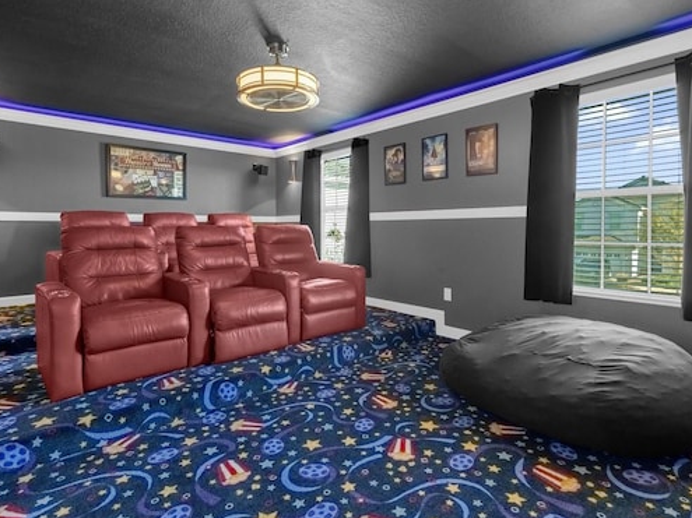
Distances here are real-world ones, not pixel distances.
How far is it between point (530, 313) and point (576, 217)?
897mm

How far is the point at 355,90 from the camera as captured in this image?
13.1 feet

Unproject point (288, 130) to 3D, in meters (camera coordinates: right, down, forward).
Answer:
(-0.81, -1.80, 5.68)

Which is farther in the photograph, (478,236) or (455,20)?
(478,236)

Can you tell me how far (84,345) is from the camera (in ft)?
7.68

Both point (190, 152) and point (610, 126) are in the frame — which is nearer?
point (610, 126)

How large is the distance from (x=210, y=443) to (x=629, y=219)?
129 inches

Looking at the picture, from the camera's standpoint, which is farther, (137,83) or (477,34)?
(137,83)

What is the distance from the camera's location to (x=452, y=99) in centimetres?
411

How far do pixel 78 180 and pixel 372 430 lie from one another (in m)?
4.79

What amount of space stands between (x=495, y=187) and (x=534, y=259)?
0.78 m

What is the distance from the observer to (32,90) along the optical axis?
3.89 m

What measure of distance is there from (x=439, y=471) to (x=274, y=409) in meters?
1.06

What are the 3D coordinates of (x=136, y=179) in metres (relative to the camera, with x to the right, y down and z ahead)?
(-2.81, -1.07, 5.39)

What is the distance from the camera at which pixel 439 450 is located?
82.6 inches

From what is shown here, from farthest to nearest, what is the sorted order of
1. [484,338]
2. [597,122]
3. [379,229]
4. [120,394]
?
[379,229]
[597,122]
[484,338]
[120,394]

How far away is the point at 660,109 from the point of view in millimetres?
2961

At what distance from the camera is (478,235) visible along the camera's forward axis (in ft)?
13.1

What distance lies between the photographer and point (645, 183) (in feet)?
10.1

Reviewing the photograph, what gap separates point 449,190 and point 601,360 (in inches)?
95.2

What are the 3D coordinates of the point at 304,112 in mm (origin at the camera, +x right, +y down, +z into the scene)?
(-499, -1730, 4775)

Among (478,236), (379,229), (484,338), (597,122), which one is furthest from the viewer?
(379,229)

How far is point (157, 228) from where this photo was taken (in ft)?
14.2
